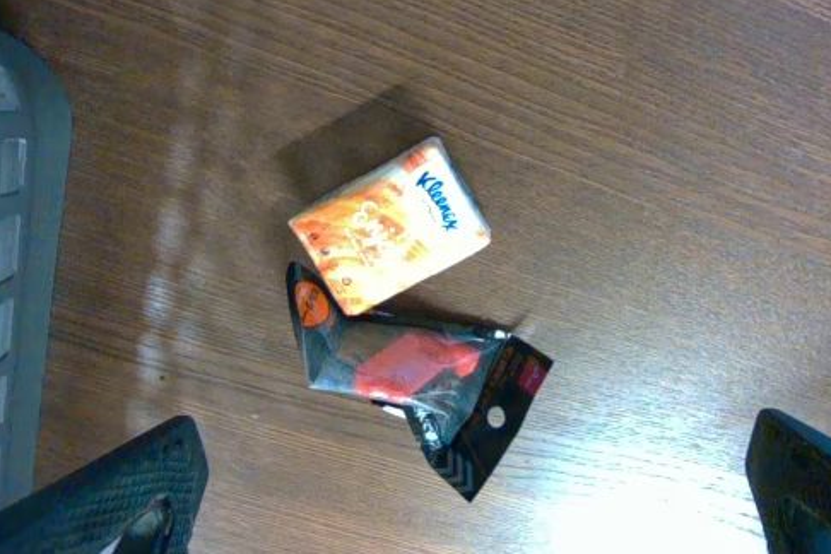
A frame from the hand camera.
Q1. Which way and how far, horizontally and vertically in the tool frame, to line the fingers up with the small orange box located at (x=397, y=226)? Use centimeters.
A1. Shift 3.5 cm left and 2.6 cm down.

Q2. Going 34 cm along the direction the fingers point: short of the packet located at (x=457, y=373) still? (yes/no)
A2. No

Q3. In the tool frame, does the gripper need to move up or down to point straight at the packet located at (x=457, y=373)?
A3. Move the gripper down.

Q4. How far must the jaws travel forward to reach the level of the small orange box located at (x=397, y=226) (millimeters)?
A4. Approximately 150 mm.

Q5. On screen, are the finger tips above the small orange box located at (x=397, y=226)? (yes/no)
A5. No.

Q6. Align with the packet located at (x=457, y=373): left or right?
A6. left

